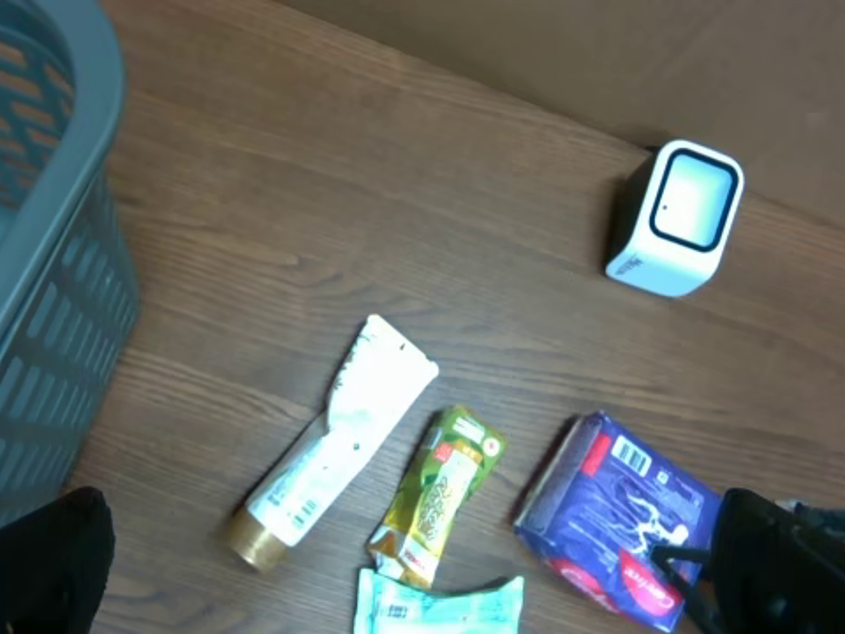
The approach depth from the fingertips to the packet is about 26.1cm.
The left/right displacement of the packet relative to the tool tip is 17.2cm right.
